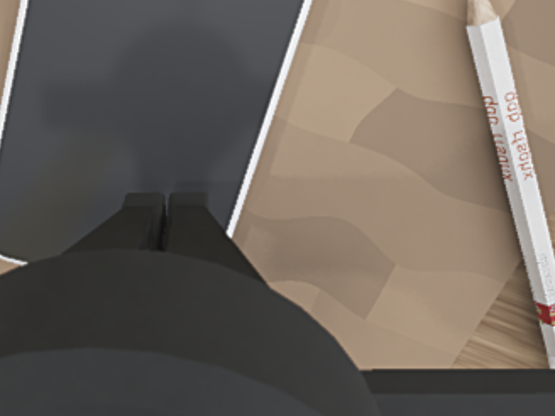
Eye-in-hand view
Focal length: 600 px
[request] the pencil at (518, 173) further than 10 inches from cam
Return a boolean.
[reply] false
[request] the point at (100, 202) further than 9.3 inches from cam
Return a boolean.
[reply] false
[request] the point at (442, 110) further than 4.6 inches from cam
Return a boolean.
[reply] true
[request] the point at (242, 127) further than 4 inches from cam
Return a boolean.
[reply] true
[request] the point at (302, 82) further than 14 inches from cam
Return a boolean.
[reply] false
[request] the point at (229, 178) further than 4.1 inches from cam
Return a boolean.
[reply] true
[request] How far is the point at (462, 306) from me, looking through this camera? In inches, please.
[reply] 8.3 inches
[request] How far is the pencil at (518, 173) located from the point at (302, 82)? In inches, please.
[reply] 2.7 inches
